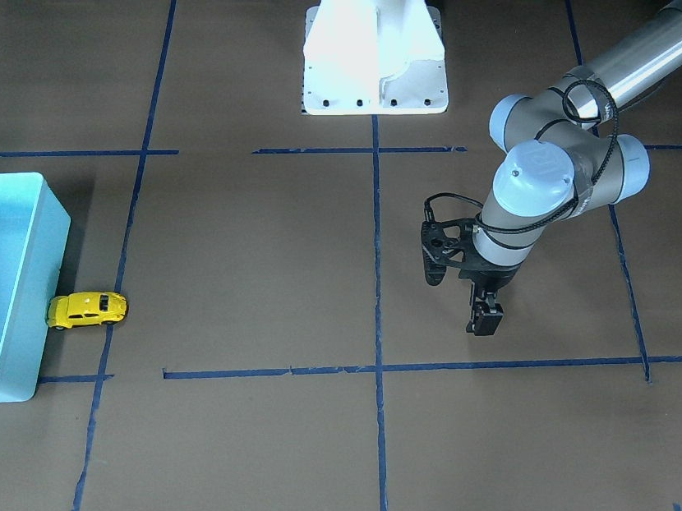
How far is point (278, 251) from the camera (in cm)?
91.1
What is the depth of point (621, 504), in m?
0.772
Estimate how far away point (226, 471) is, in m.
0.769
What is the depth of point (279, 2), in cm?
113.0
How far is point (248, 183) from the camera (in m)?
0.957
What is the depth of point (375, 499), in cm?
75.8
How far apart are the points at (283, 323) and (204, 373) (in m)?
0.132
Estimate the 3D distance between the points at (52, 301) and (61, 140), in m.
0.319
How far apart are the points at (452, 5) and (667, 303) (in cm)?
72.7
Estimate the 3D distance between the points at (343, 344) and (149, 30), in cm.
74.2
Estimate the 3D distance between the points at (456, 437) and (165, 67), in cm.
85.6
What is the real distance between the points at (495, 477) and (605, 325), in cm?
29.3
